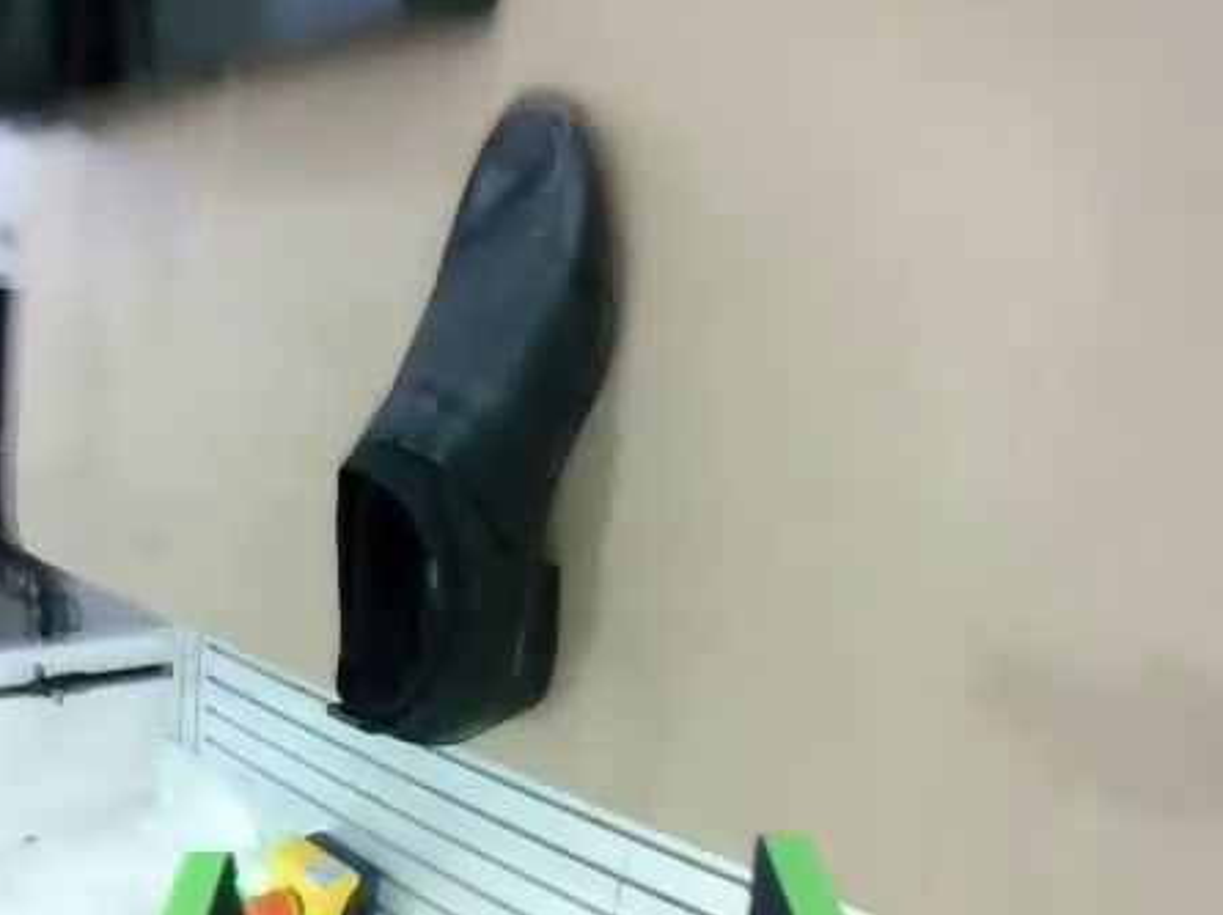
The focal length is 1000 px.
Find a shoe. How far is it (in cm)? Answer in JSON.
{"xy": [460, 457], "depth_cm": 36.7}
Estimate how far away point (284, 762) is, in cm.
83.1
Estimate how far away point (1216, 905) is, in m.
0.265
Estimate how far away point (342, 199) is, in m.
0.509
